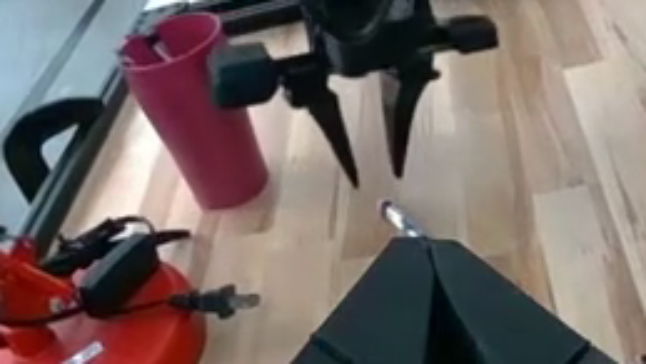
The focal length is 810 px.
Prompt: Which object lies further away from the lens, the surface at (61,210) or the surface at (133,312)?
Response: the surface at (61,210)

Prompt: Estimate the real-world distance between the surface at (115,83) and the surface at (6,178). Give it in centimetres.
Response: 187.0 cm

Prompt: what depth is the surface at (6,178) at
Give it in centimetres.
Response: 250.8 cm

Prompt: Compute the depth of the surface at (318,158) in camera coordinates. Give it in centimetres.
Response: 62.4 cm

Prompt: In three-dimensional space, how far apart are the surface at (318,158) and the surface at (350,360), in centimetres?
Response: 55.3 cm

